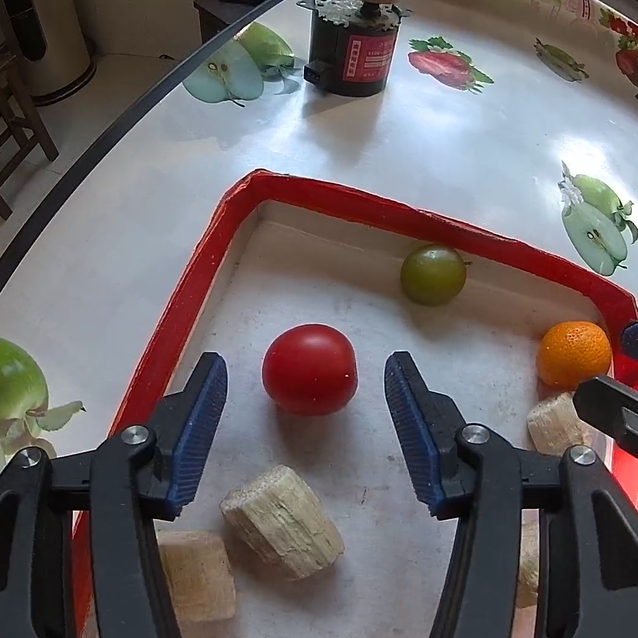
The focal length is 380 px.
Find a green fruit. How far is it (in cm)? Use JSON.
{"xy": [435, 273], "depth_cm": 14.8}
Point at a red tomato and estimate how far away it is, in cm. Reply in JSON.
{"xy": [308, 365], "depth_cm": 11.8}
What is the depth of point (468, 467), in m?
0.07
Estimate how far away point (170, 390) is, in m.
0.14
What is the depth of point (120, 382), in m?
0.14
